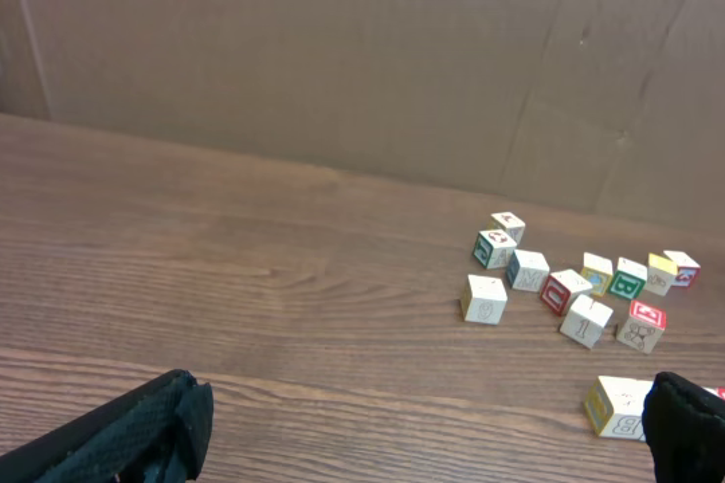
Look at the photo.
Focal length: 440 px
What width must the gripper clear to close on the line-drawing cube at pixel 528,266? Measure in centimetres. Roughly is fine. Roughly 4 cm.
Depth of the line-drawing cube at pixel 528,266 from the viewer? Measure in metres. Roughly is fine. Roughly 0.42 m.
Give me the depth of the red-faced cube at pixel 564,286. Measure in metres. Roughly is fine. 0.40 m.
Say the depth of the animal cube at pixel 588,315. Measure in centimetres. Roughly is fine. Its depth is about 37 cm.
